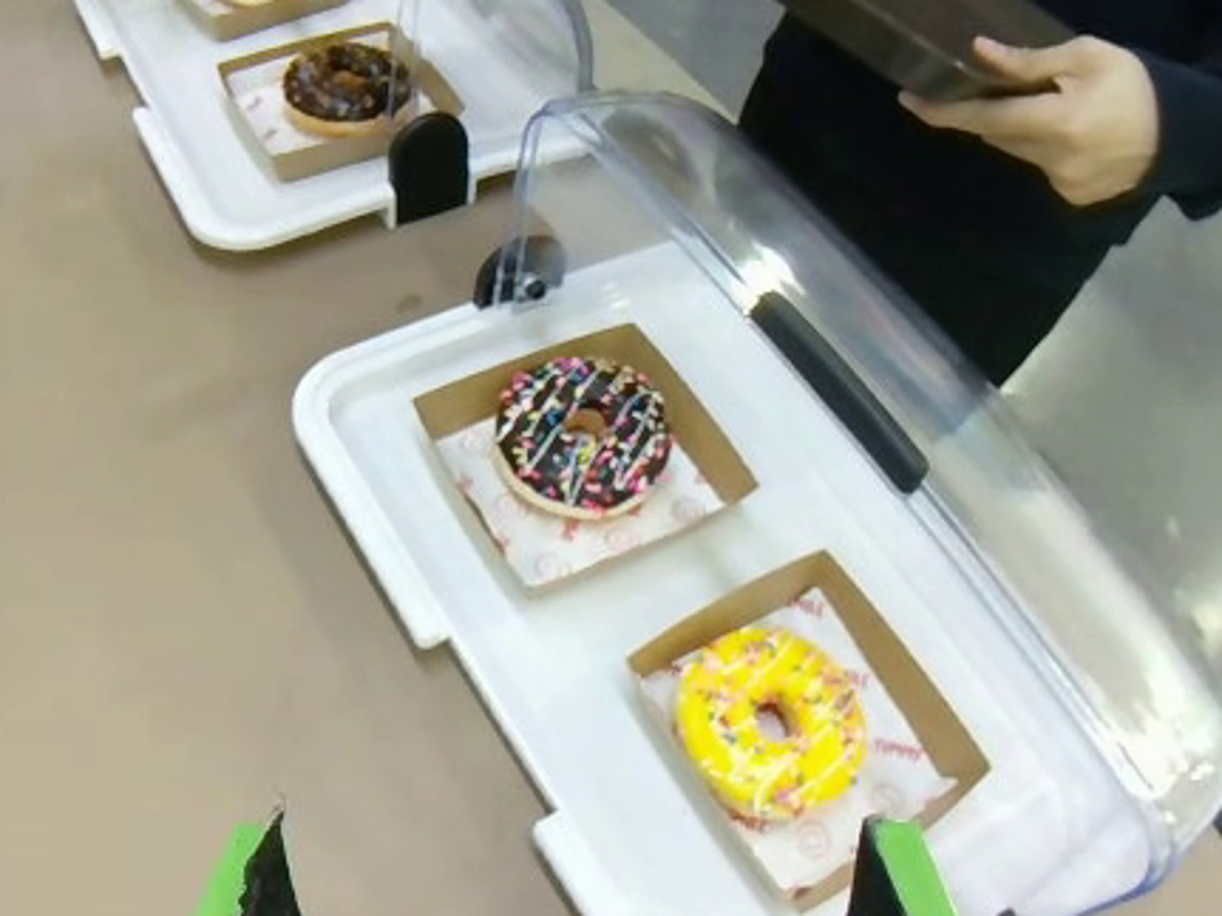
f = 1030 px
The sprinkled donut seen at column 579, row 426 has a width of ninety millimetres.
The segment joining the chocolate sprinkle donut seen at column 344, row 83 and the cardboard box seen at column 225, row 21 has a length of one hundred fifty-one millimetres.
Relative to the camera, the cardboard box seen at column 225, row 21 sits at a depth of seven hundred twelve millimetres.
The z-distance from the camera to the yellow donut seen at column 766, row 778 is four hundred forty-two millimetres.
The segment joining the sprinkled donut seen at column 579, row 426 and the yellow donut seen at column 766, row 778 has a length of two hundred four millimetres.
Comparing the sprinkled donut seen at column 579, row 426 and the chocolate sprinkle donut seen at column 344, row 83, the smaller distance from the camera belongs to the sprinkled donut.
